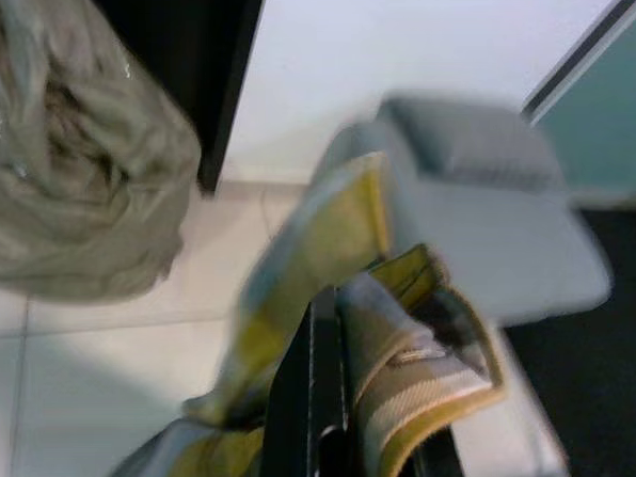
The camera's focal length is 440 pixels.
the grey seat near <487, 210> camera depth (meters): 0.934
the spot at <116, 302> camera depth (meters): 0.883
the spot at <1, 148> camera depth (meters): 0.595
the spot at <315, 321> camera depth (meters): 0.082
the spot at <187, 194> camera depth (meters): 0.786
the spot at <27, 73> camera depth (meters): 0.579
